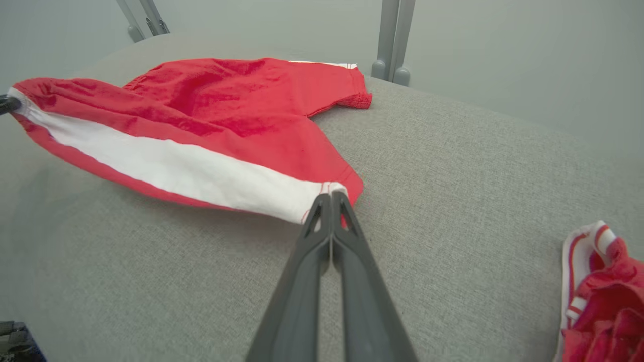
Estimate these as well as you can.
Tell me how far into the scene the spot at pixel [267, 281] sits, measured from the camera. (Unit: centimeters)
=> ~20.1 centimetres.
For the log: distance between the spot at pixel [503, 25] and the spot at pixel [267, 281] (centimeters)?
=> ~61.5 centimetres.
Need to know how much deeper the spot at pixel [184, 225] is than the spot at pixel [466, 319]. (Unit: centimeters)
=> ~6.1 centimetres.
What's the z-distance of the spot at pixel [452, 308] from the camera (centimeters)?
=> ~18.1 centimetres.
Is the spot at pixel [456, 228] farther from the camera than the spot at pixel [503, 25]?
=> No.
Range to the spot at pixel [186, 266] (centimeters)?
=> ~21.4 centimetres.
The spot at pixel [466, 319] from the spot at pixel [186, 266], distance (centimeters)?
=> ~22.7 centimetres.
